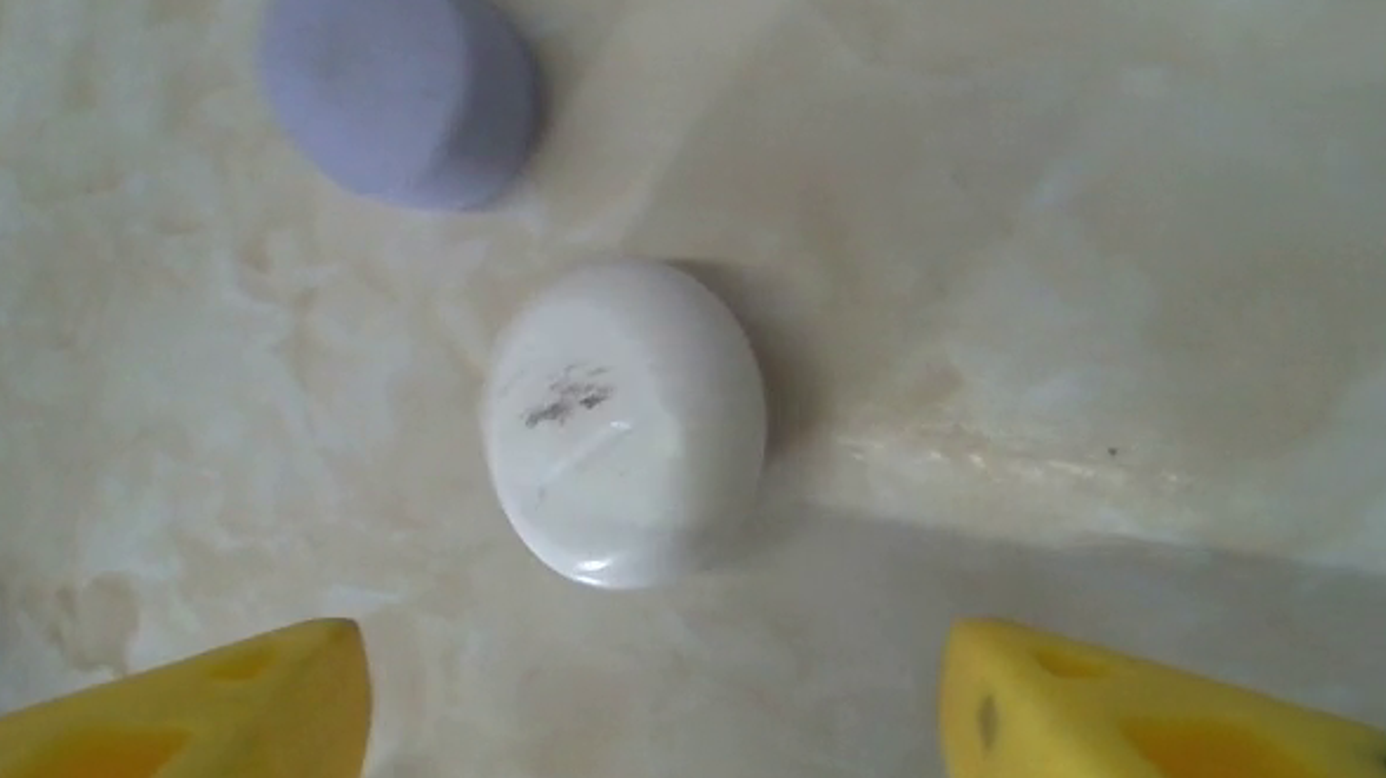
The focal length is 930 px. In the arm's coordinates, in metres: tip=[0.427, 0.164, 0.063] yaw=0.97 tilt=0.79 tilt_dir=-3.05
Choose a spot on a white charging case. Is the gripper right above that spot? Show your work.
White charging case: at (628, 420)
Going straight down, the gripper lands at: (840, 592)
Offset right in the picture ≈ -0.022 m
Offset up in the picture ≈ 0.025 m
Picture right, in the arm's axes = (cos(yaw), sin(yaw)) = (cos(0.97), sin(0.97)) = (0.565, 0.825)
Picture up, in the arm's axes = (-sin(yaw), cos(yaw)) = (-0.825, 0.565)
Move = offset right × picture right + offset up × picture up = -0.022 × (0.565, 0.825) + 0.025 × (-0.825, 0.565) = (-0.033, -0.004) m
Target = tip + move = (0.427, 0.164) + (-0.033, -0.004) = (0.394, 0.160) m
Distance to move = √((-0.033)² + (-0.004)²) = 0.033 m
Lined up (within 0.02 m)? 0.033 ≥ 0.02, so no
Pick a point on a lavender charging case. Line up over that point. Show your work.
Lavender charging case: at (394, 71)
Going straight down, the gripper lands at: (840, 592)
Offset right in the picture ≈ -0.063 m
Offset up in the picture ≈ 0.083 m
Picture right, in the arm's axes = (cos(yaw), sin(yaw)) = (cos(0.97), sin(0.97)) = (0.565, 0.825)
Picture up, in the arm's axes = (-sin(yaw), cos(yaw)) = (-0.825, 0.565)
Move = offset right × picture right + offset up × picture up = -0.063 × (0.565, 0.825) + 0.083 × (-0.825, 0.565) = (-0.104, -0.005) m
Target = tip + move = (0.427, 0.164) + (-0.104, -0.005) = (0.323, 0.159) m
Distance to move = √((-0.104)² + (-0.005)²) = 0.104 m
Lined up before the move (within 0.02 m)? 0.104 ≥ 0.02, so no
